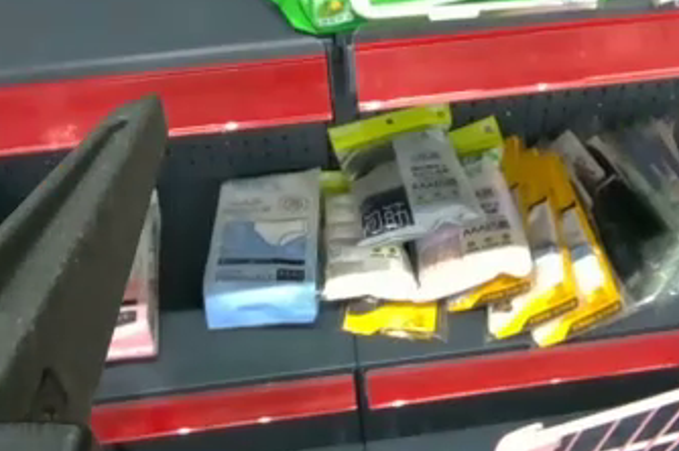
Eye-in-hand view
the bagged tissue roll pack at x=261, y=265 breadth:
12.4 centimetres.
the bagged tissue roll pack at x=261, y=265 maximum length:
18.0 centimetres.
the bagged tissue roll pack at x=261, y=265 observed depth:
76.0 centimetres.
